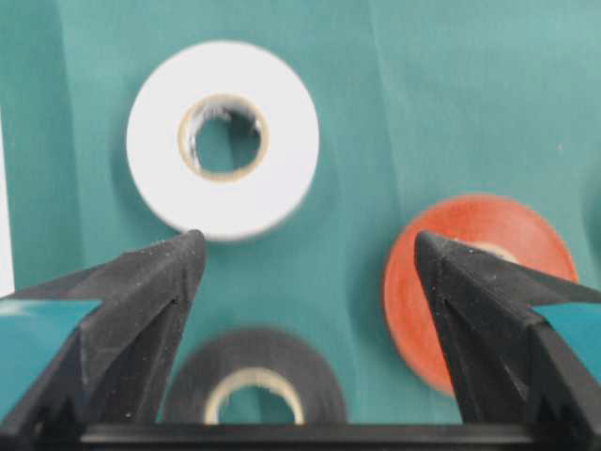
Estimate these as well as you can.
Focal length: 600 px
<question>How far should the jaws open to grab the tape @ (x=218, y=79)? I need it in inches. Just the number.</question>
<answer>2.9</answer>
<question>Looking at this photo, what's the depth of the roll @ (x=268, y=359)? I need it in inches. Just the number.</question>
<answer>8.9</answer>
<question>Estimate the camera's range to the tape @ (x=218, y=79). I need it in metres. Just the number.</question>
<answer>0.235</answer>
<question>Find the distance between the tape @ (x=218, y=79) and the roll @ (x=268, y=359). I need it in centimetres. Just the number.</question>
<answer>11.0</answer>
